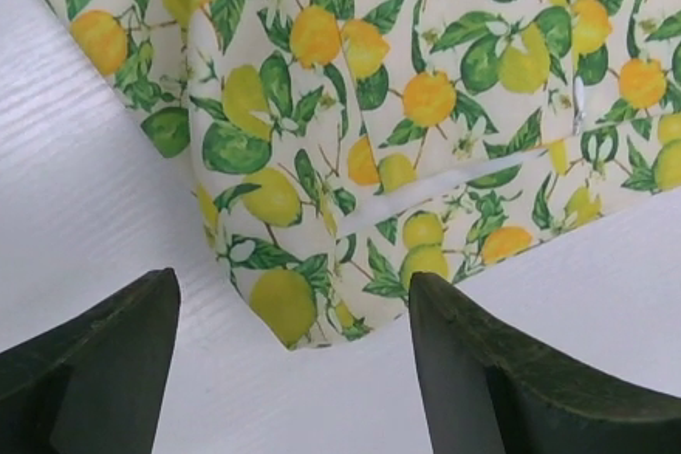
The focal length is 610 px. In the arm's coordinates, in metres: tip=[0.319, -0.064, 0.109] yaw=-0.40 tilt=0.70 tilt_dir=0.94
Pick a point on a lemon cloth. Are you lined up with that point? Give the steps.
Lemon cloth: at (412, 53)
Going straight down, the gripper lands at: (272, 241)
Error right in the picture ~ 0.060 m
Error up in the picture ~ 0.058 m
Picture right, in the arm's axes = (cos(yaw), sin(yaw)) = (cos(-0.40), sin(-0.40)) = (0.921, -0.389)
Picture up, in the arm's axes = (-sin(yaw), cos(yaw)) = (0.389, 0.921)
Move = error right * picture right + error up * picture up = 0.060 * (0.921, -0.389) + 0.058 * (0.389, 0.921) = (0.078, 0.030) m
Target = tip + move = (0.319, -0.064) + (0.078, 0.030) = (0.397, -0.034) m
Distance to move = sqrt(0.078**2 + 0.030**2) = 0.084 m
Lined up (within 0.02 m)? 0.084 >= 0.02, so no
